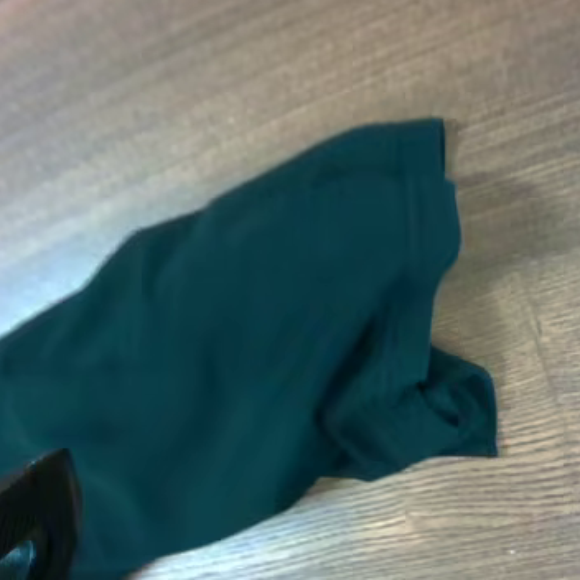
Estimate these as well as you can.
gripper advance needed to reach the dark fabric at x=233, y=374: 139 millimetres
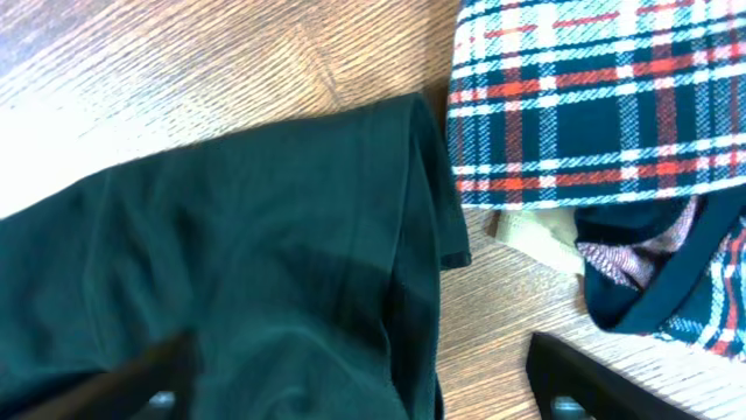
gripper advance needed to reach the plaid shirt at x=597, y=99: 64 millimetres
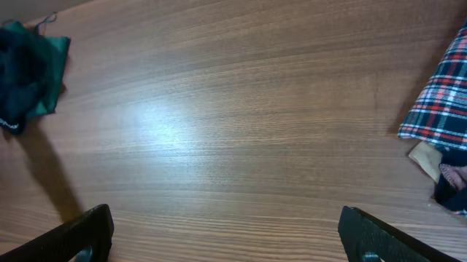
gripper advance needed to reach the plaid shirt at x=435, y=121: 211 millimetres
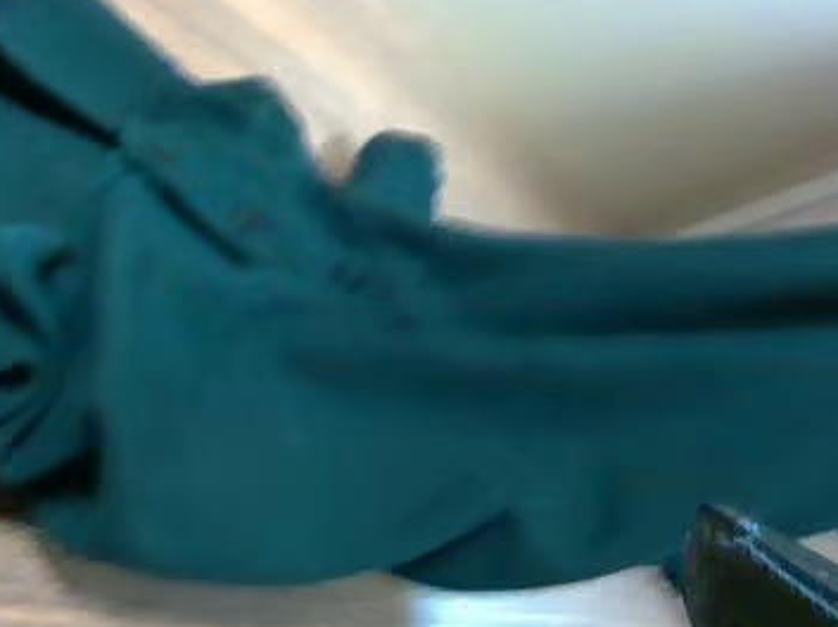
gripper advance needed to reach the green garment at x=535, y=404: 151 millimetres
